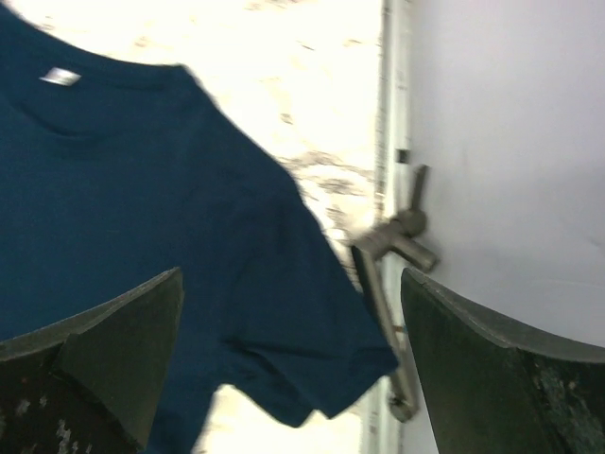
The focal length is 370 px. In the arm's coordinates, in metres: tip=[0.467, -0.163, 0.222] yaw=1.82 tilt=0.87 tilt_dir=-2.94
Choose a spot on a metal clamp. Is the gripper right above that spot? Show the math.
Metal clamp: at (397, 241)
Where the gripper would land: (289, 252)
Offset right in the picture ≈ 0.096 m
Offset up in the picture ≈ 0.009 m
Picture right, in the arm's axes = (cos(yaw), sin(yaw)) = (cos(1.82), sin(1.82)) = (-0.247, 0.969)
Picture up, in the arm's axes = (-sin(yaw), cos(yaw)) = (-0.969, -0.247)
Move = offset right × picture right + offset up × picture up = 0.096 × (-0.247, 0.969) + 0.009 × (-0.969, -0.247) = (-0.032, 0.091) m
Target = tip + move = (0.467, -0.163) + (-0.032, 0.091) = (0.435, -0.072) m
Length of the move = √((-0.032)² + 0.091²) = 0.096 m
Lined up (within 0.02 m)? 0.096 ≥ 0.02, so no
